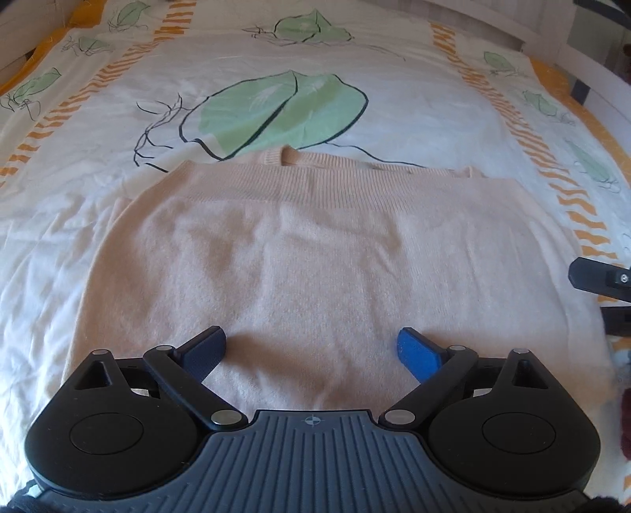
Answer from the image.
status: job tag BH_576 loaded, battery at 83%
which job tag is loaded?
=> BH_576
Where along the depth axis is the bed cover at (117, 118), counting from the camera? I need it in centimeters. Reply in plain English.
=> Its depth is about 31.0 cm.
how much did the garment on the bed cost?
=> Can't tell from the photo
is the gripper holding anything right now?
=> No, the jaws are open and empty
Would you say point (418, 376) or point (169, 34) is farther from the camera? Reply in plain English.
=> Point (169, 34) lies farther out.
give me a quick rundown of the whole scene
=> A pale pink knit garment is laid out on a bed with a white cover printed with green leaves and orange stripes. A black gripper with blue finger pads is open in the foreground, and parts of another black device show at the right edge. Pale bed rails are visible in the upper corners.
